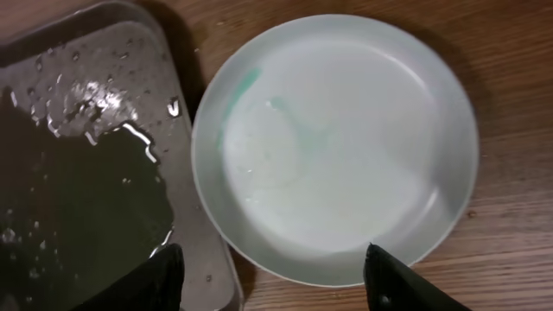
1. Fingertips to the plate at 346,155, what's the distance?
Approximately 13.1 centimeters
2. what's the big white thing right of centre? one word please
plate
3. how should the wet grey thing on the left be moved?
slowly and kept level
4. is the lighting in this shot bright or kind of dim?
it's kind of dim, with darker areas around the edges.
